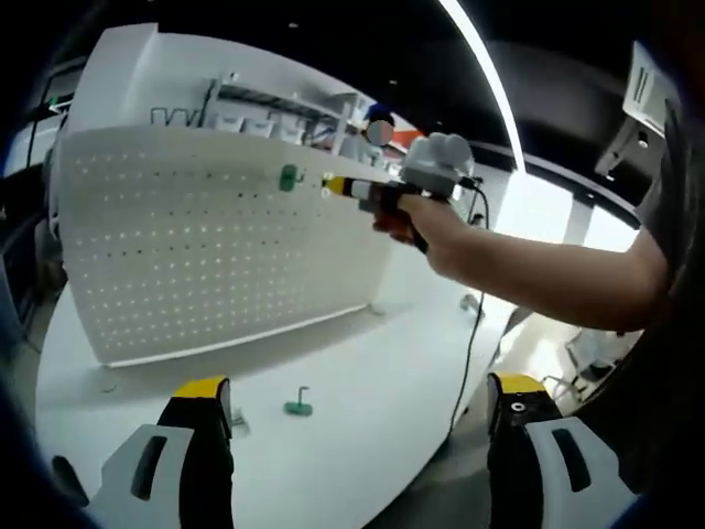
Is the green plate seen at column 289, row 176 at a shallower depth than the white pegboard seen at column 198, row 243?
no
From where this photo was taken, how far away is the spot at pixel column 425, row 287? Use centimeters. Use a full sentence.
Looking through the camera, the spot at pixel column 425, row 287 is about 93.9 cm away.
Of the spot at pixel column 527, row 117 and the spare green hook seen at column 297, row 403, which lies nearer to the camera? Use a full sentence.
Between the spot at pixel column 527, row 117 and the spare green hook seen at column 297, row 403, the lens is nearest to the spare green hook seen at column 297, row 403.
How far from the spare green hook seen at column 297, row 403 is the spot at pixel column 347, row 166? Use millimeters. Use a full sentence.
The distance of the spot at pixel column 347, row 166 from the spare green hook seen at column 297, row 403 is about 422 mm.
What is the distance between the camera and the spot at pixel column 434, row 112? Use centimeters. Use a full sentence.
The distance between the lens and the spot at pixel column 434, row 112 is 327.7 cm.
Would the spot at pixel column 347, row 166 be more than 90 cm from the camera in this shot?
no
